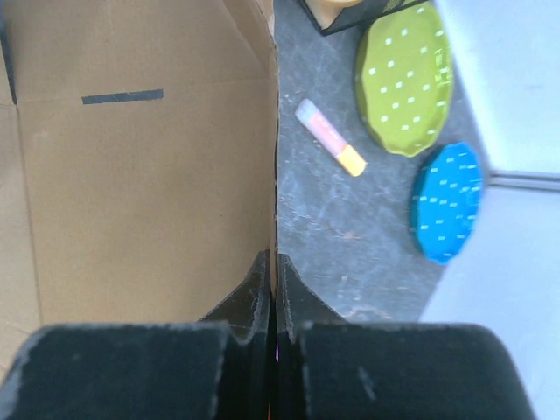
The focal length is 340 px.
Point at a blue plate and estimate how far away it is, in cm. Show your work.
Pixel: (448, 185)
Edges: (440, 263), (451, 144)
Size in the image = √((451 - 440)² + (263 - 144)²) = 120 px
Actual size ≈ 19.1 cm
Depth = focal length · actual size / size in the image = 340 · 19.1 / 120 = 54.1 cm
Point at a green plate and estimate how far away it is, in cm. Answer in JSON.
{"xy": [403, 63], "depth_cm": 43.5}
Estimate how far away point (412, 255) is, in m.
0.540
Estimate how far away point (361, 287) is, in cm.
47.4
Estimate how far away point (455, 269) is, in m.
0.634
